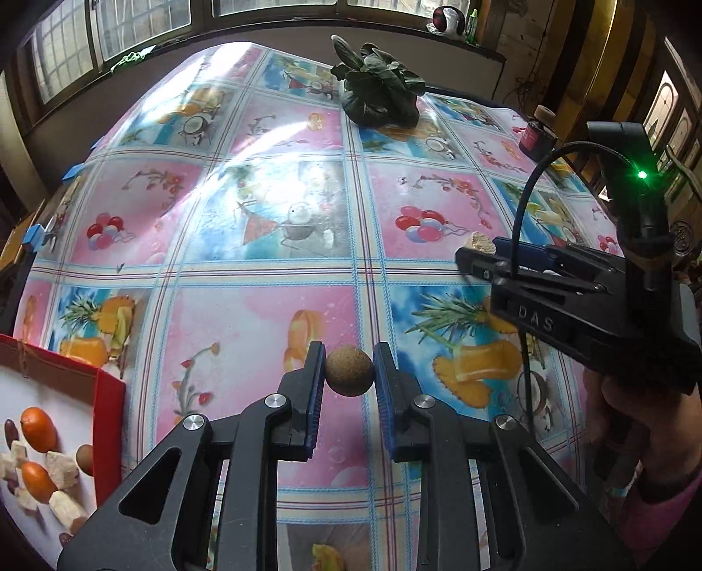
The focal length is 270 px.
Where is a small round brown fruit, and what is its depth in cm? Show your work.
Location: (349, 371)
Edges: (349, 345), (349, 396)
Apparent size = 396 - 345 = 51 px
True size ~ 2.2 cm
Depth = focal length * true size / apparent size = 270 * 2.2 / 51 = 11.6 cm
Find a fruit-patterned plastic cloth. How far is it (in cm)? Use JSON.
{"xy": [235, 225], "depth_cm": 19.9}
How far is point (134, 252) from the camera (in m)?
0.180
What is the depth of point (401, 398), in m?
0.082
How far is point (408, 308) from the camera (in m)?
0.173
